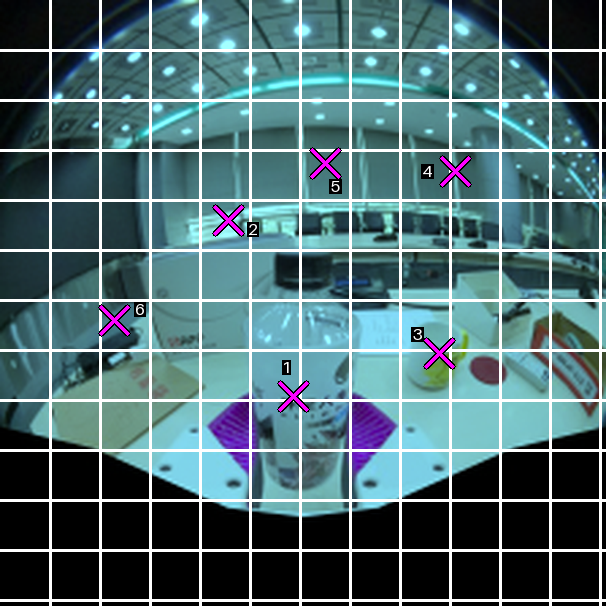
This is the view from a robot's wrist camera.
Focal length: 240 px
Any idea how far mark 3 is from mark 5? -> About 5.21 meters, straight-line.
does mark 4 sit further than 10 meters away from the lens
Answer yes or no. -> No
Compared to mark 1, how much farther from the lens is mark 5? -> Around 4.41 meters, I think.
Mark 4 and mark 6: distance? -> They're about 7.85 meters apart.
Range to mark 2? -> Around 4.84 meters.
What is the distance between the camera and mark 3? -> Roughly 0.30 meters.
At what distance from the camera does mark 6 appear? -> It's roughly 2.66 meters from the lens.
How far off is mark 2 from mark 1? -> approx 5.36 meters
